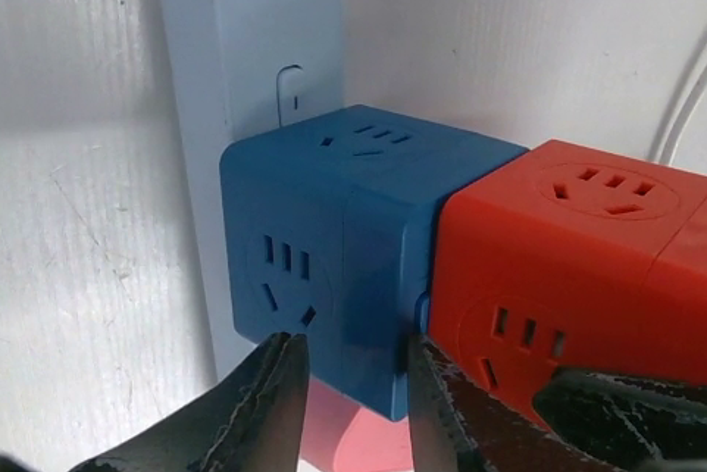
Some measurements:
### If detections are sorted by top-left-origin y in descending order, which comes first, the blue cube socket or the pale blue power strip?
the blue cube socket

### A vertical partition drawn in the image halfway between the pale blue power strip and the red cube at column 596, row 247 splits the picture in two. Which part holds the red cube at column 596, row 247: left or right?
right

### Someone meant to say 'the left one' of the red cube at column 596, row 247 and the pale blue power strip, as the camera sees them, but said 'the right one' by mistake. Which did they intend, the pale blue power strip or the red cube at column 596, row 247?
the pale blue power strip

